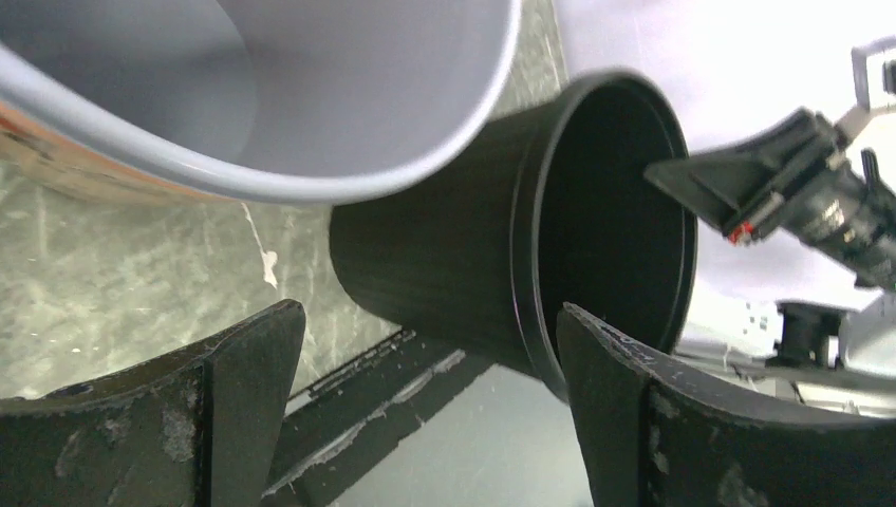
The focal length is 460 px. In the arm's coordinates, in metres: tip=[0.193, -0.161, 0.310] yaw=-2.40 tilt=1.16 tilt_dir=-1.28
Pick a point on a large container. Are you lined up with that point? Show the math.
Large container: at (452, 261)
Spot straight below the gripper: (174, 297)
Offset right in the image ≈ 0.113 m
Offset up in the image ≈ 0.027 m
Image right, in the arm's axes = (cos(yaw), sin(yaw)) = (cos(-2.40), sin(-2.40)) = (-0.737, -0.675)
Image up, in the arm's axes = (-sin(yaw), cos(yaw)) = (0.675, -0.737)
Move = offset right × image right + offset up × image up = 0.113 × (-0.737, -0.675) + 0.027 × (0.675, -0.737) = (-0.065, -0.096) m
Goal = tip + move = (0.193, -0.161) + (-0.065, -0.096) = (0.128, -0.257) m
Distance to move = √((-0.065)² + (-0.096)²) = 0.116 m
Lined up (within 0.02 m)? 0.116 ≥ 0.02, so no
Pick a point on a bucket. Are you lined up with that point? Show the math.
Bucket: at (268, 100)
Spot straight below the gripper: (174, 297)
Offset right in the image ≈ 0.056 m
Offset up in the image ≈ 0.170 m
Image right, in the arm's axes = (cos(yaw), sin(yaw)) = (cos(-2.40), sin(-2.40)) = (-0.737, -0.675)
Image up, in the arm's axes = (-sin(yaw), cos(yaw)) = (0.675, -0.737)
Move = offset right × image right + offset up × image up = 0.056 × (-0.737, -0.675) + 0.170 × (0.675, -0.737) = (0.073, -0.163) m
Goal = tip + move = (0.193, -0.161) + (0.073, -0.163) = (0.266, -0.324) m
Distance to move = √(0.073² + (-0.163)²) = 0.179 m
Lined up (within 0.02 m)? 0.179 ≥ 0.02, so no
